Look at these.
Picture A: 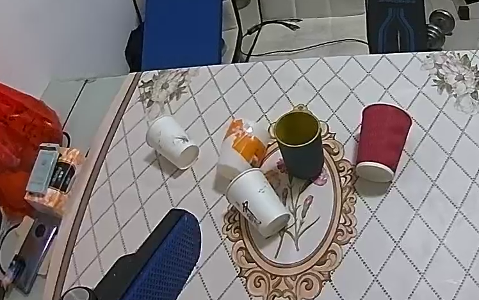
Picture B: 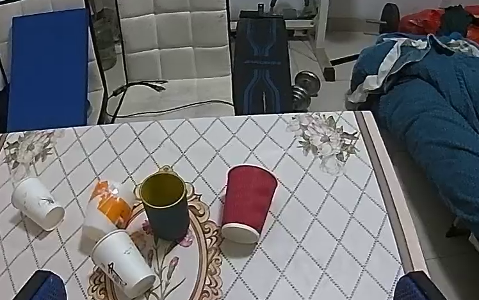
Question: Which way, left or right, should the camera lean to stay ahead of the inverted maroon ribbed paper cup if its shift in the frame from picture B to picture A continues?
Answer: Right

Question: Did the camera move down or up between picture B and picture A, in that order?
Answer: Down

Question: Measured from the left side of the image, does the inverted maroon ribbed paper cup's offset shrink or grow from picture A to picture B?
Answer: Shrink

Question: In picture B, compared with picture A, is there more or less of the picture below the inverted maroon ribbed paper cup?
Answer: Less

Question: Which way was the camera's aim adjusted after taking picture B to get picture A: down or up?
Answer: Down

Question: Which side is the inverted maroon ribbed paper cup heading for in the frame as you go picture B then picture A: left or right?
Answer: Right

